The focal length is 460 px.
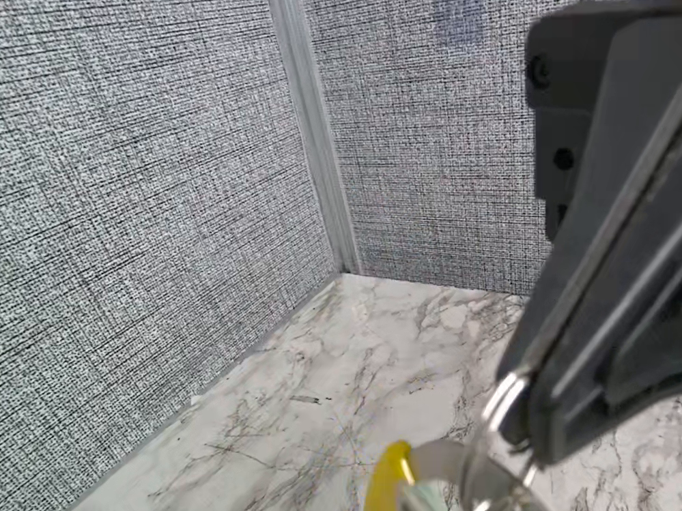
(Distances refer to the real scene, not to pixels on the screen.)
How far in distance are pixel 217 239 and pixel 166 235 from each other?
0.08 metres

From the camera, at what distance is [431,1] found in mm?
649

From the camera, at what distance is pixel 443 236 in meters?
0.79

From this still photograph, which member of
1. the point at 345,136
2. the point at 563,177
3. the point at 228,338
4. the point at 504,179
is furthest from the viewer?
the point at 345,136

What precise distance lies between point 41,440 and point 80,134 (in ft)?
1.03

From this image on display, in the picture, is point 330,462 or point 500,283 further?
point 500,283

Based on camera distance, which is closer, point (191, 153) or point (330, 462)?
point (330, 462)

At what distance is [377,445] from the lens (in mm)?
475

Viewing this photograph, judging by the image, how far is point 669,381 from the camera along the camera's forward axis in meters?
0.08

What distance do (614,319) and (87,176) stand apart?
0.62 metres

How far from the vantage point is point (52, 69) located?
1.825 ft

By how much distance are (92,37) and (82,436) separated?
415 millimetres

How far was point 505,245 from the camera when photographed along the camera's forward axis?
0.72 meters

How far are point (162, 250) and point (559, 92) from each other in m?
0.61

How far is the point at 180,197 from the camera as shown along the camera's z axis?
67.2 centimetres

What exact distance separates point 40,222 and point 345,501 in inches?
16.47

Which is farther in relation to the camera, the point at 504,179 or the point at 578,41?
the point at 504,179

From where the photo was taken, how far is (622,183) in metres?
0.07

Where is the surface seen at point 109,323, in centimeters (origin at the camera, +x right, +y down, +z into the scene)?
(-27.1, 8.2, 60.1)

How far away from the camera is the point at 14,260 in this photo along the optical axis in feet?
1.75

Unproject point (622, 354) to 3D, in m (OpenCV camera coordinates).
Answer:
(0.042, 0.014, 0.061)

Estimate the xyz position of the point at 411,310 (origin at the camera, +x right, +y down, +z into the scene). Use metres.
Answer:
(0.115, 0.082, 0.696)

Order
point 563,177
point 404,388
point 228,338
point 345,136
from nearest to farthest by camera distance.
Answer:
point 563,177
point 404,388
point 228,338
point 345,136
